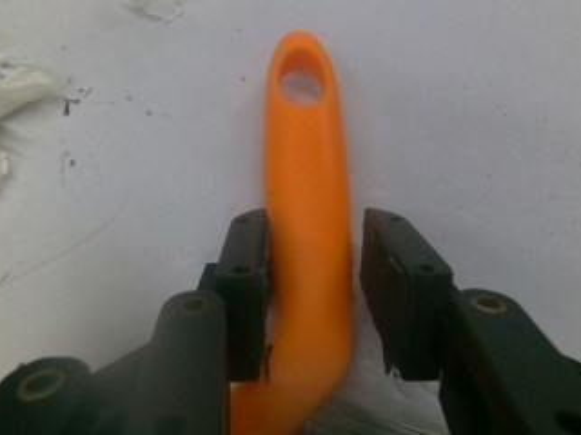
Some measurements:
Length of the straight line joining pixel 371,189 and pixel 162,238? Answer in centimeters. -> 6.7cm
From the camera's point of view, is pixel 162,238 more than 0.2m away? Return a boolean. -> False
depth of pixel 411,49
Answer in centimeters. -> 15.3cm
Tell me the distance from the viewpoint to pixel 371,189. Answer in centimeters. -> 12.7cm
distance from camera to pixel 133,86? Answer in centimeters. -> 14.2cm
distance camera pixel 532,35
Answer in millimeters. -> 158mm
